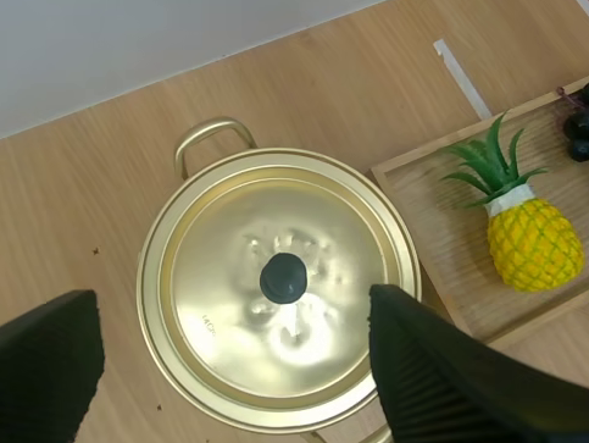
Give me the range from the camera to the point at x=443, y=245. Roughly is fine. -> 15 inches
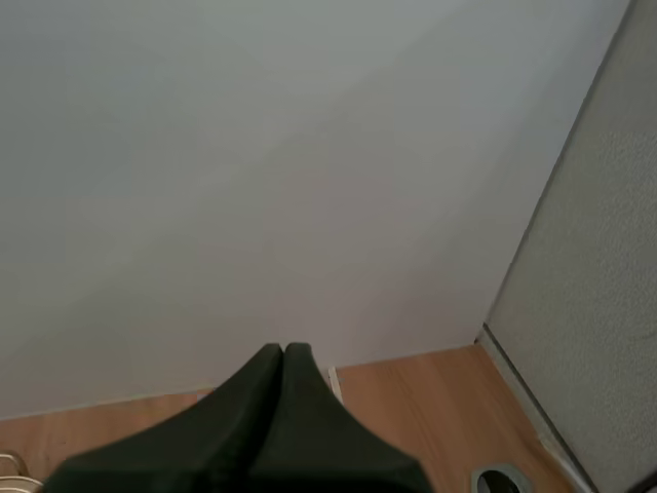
Give me the range from the camera to the point at x=174, y=41. Roughly is fine. -> 12 inches
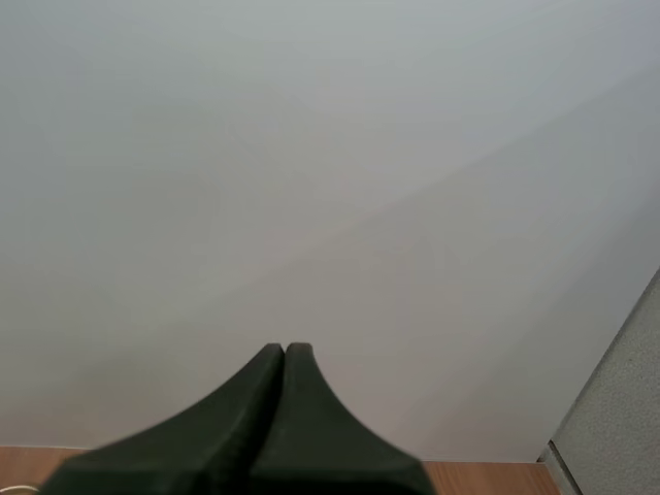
Give me the range from the camera to the point at x=152, y=301. Roughly is fine. -> 17 inches
